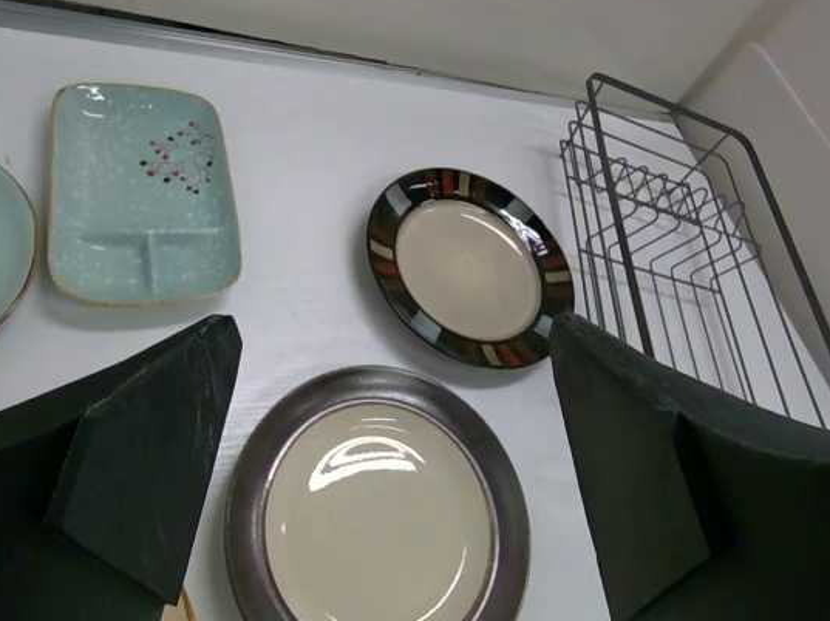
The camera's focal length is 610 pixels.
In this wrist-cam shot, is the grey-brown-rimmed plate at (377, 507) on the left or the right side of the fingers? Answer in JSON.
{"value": "left"}
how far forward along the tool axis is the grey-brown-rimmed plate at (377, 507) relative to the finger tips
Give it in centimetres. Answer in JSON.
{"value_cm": 5.4}
